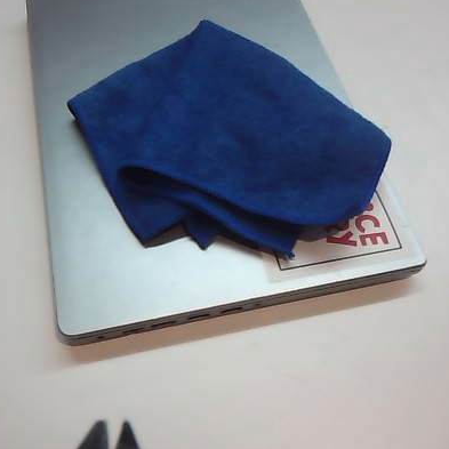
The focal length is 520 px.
Input: For a two-finger grasp, how wide is the blue rag? A rough figure will do.
Output: 0.16 meters.
Input: distance camera the laptop
A rough figure will do.
Output: 0.33 meters.
